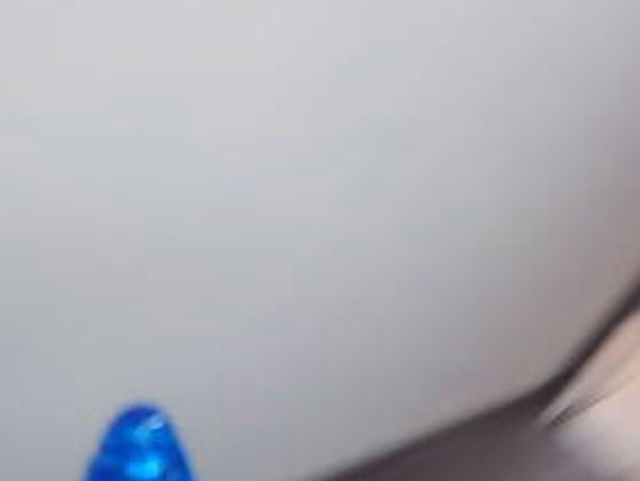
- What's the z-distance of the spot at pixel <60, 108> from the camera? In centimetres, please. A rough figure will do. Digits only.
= 38
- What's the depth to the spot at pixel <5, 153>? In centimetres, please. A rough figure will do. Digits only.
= 37
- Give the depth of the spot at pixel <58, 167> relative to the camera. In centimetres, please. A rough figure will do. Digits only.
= 39
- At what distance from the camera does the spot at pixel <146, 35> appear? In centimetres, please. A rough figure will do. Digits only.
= 39
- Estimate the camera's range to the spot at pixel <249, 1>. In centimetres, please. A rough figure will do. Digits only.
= 42
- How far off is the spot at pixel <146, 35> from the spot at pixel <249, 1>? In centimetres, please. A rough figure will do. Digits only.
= 5
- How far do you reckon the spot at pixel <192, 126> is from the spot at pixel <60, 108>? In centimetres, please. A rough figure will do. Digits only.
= 8
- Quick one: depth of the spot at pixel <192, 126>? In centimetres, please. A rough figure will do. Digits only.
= 44
